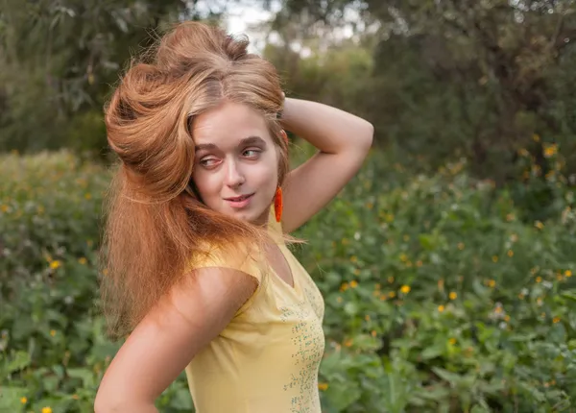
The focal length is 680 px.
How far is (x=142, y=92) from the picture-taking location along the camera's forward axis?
1.26m

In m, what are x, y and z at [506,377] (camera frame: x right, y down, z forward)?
(0.81, 0.64, 2.54)

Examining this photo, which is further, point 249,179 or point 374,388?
point 374,388

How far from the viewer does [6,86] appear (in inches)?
321

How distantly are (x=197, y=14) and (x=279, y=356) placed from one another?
10.7 ft

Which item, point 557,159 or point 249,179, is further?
point 557,159

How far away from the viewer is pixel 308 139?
1755 millimetres

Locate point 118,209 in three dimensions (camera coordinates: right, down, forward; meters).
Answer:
(-0.34, 0.01, 1.38)

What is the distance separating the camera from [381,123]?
7691mm

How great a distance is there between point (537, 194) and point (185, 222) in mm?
4325

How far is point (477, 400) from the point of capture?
2.50 m

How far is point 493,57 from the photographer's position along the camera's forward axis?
181 inches

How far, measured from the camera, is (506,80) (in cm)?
480

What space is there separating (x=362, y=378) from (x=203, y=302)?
157 centimetres

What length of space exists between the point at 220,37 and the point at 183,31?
7 cm

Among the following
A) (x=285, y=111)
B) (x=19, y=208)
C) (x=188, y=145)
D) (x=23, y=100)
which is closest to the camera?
(x=188, y=145)

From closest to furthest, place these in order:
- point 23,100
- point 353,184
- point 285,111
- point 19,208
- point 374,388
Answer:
point 285,111, point 374,388, point 19,208, point 353,184, point 23,100

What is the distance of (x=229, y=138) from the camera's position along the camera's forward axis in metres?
1.22

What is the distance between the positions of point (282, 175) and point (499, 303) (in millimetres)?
2173

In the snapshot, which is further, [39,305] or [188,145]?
[39,305]

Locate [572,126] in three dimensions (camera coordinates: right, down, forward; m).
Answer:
(1.49, -0.42, 3.57)

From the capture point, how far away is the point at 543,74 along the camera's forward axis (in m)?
3.72

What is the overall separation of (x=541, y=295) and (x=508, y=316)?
0.19 metres
